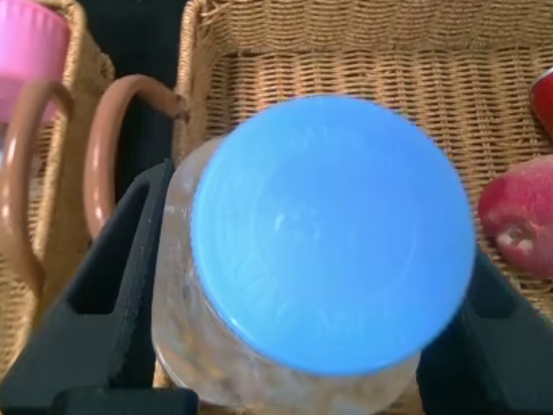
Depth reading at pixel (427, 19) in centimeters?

32.8

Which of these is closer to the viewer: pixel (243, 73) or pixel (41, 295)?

pixel (41, 295)

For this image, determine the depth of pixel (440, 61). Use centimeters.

35.2

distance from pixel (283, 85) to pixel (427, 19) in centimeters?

11.7

